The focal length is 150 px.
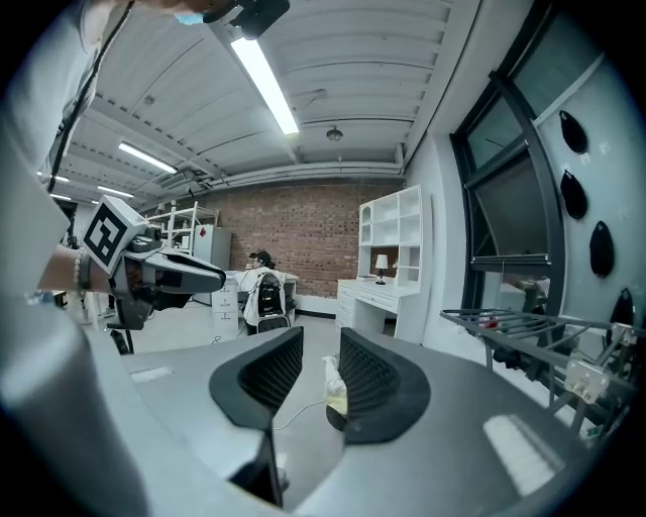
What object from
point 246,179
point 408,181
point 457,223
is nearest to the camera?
point 457,223

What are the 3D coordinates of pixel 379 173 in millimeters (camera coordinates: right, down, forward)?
(1016, -1291, 2275)

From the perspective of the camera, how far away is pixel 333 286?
257.8cm

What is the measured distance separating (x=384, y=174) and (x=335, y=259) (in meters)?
1.68

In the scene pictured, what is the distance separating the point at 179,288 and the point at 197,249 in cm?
322.3

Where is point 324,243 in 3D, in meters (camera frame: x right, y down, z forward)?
(0.118, -0.126, 2.649)

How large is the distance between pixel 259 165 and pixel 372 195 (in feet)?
7.79

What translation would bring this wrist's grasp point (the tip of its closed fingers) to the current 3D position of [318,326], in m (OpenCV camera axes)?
(0.018, 1.099, 2.077)

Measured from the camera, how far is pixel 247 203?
3.03 m

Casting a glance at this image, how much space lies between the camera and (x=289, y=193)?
9.315 ft

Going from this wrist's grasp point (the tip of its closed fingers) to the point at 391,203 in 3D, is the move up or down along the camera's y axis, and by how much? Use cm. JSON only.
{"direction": "up", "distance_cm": 70.1}

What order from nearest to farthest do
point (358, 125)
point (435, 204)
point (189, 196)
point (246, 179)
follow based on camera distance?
1. point (435, 204)
2. point (358, 125)
3. point (246, 179)
4. point (189, 196)

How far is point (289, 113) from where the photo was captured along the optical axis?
1320 millimetres

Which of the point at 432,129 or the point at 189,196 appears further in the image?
the point at 189,196

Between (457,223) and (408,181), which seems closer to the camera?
(457,223)

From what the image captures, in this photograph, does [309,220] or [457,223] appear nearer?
[457,223]

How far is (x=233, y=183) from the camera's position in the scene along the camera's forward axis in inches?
113.33

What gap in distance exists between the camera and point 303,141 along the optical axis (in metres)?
2.22

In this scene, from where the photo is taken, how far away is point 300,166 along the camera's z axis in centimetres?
242.2

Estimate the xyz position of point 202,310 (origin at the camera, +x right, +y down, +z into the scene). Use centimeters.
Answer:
(-202.7, 104.8, 221.6)

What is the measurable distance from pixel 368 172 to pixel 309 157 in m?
1.15

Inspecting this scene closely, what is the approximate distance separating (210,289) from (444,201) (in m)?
1.88

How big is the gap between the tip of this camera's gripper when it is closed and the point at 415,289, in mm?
1770

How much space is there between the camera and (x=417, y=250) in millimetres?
1655

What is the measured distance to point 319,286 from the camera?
2627 millimetres

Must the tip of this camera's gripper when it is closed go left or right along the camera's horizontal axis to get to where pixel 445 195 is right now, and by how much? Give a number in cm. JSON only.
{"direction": "right", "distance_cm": 132.3}

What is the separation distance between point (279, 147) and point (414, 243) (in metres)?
2.61
